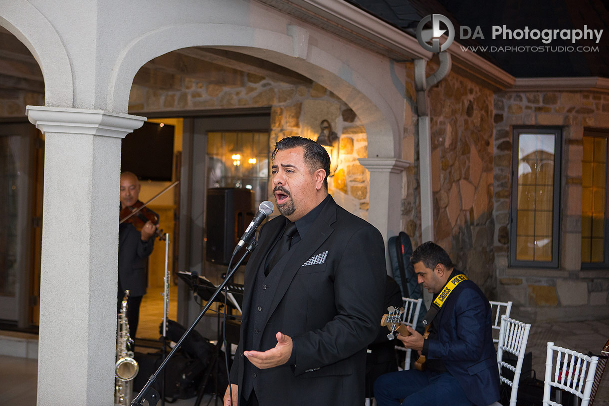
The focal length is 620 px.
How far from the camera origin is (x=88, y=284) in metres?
2.55

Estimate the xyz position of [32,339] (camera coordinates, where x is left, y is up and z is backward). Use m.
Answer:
(2.41, -1.21, -5.49)

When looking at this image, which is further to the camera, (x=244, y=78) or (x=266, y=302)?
(x=244, y=78)

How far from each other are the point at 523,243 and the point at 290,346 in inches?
234

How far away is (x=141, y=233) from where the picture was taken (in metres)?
4.59

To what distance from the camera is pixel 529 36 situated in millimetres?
7025

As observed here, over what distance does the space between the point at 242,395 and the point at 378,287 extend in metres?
0.59

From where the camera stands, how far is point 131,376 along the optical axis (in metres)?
3.68

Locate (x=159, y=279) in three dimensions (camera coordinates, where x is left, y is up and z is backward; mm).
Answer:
(2166, -1143, -9249)

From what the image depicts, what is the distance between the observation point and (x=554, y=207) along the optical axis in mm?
7087

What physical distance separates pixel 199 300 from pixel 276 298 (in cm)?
392

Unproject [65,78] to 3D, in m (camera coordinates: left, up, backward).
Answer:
(0.98, 0.51, -2.54)

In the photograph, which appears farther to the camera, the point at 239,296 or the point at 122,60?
the point at 239,296

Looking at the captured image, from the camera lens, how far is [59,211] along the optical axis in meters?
2.56

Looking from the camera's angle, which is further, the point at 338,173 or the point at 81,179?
the point at 338,173

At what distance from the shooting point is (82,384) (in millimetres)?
2556

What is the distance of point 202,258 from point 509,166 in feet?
12.1

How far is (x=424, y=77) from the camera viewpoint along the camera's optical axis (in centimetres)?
493

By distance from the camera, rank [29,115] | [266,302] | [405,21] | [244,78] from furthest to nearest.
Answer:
[244,78]
[405,21]
[29,115]
[266,302]

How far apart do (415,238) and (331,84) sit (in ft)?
5.35

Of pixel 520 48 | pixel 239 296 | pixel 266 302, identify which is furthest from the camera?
pixel 520 48

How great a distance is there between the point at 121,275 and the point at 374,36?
99.1 inches

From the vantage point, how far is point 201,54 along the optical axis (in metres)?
4.39
